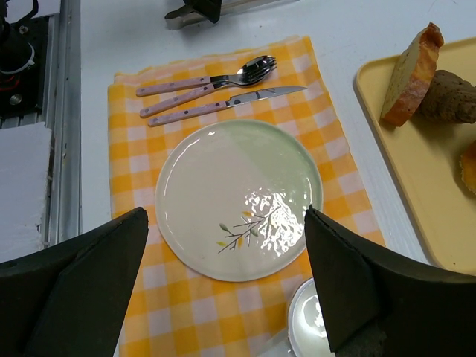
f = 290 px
Give me the side offset to the dark brown crusty chunk at pixel (448, 102), measured from the fingertips.
Options: 24.9 centimetres right | 24.9 centimetres left
=> 24.9 centimetres right
The gripper must shift which way to line up with the bread at pixel (415, 67), left or right?
Options: right | left
=> right
Please estimate the fingertips' distance from the plate at pixel (239, 184).
Options: 12.0 centimetres | 22.8 centimetres | 81.8 centimetres | 43.2 centimetres
=> 22.8 centimetres
Compute the distance between the fingertips and the placemat at pixel (184, 312).
Options: 22.7 centimetres | 43.8 centimetres
=> 22.7 centimetres
Question for the scene: gripper goes 10 centimetres ahead in its facing direction — is the dark brown crusty chunk at pixel (448, 102) still beyond it?
Options: Yes | No
=> Yes
How far ahead along the tool axis is the bread at pixel (415, 67) from the TCP?
Options: 13.2 centimetres | 40.1 centimetres | 23.0 centimetres
=> 23.0 centimetres
